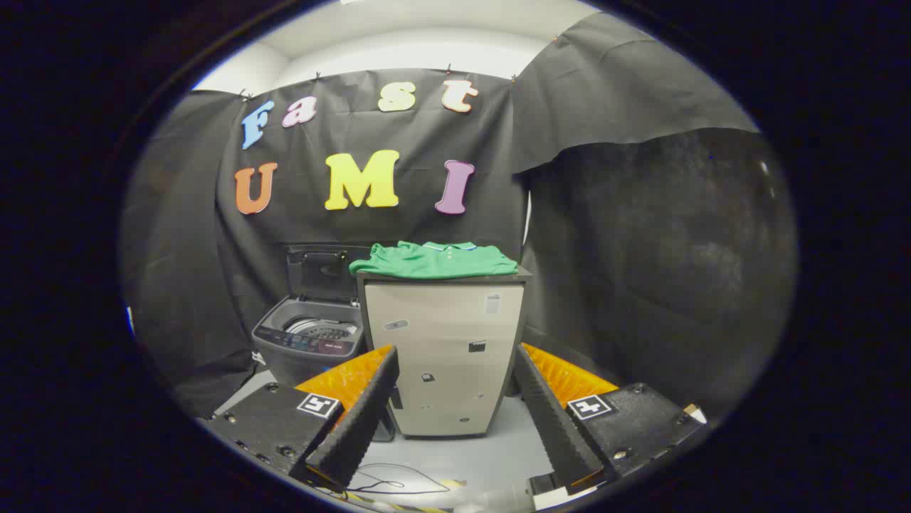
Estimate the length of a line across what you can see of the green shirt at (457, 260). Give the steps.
True size ≈ 36.6 cm
Endpoints: (369, 259), (516, 262)
Size in the image = √((516 − 369)² + (262 − 259)²) = 147 px
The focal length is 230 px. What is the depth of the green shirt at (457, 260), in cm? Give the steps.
Depth = focal length × true size / size in the image = 230 × 36.6 / 147 = 57.3 cm
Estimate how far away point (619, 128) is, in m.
0.372
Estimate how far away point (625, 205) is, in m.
0.492
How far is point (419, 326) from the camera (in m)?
0.508
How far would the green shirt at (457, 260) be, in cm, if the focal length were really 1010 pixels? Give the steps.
Depth = focal length × true size / size in the image = 1010 × 36.6 / 147 = 251.5 cm
